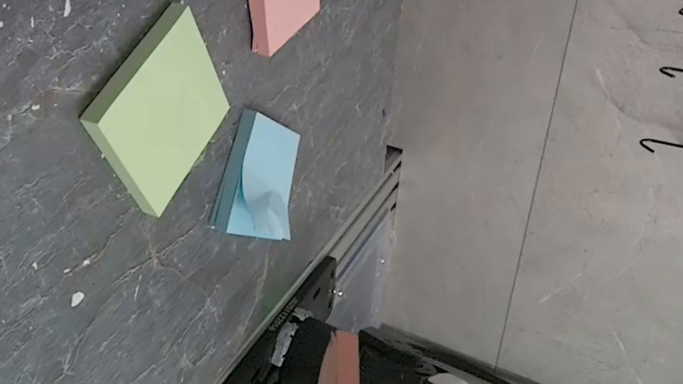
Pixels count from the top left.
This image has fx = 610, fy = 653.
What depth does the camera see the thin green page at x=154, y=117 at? About 0.304 m.
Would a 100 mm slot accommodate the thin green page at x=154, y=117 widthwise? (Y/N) Y.
